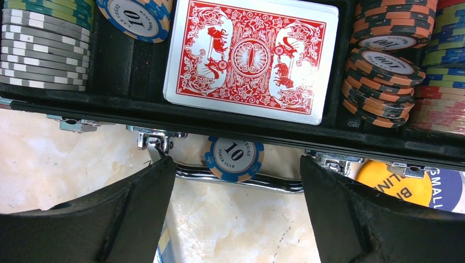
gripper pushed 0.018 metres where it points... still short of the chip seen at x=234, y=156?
No

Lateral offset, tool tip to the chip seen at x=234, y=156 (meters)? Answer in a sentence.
Relative to the jaws, the side-to-side position of the chip seen at x=234, y=156 is 0.001 metres to the left.

